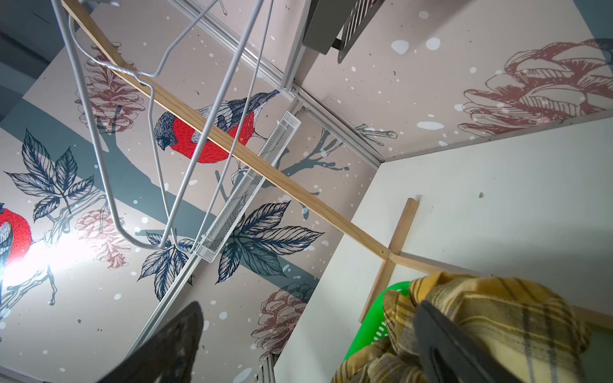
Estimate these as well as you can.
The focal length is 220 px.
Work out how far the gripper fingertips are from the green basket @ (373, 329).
0.27 meters
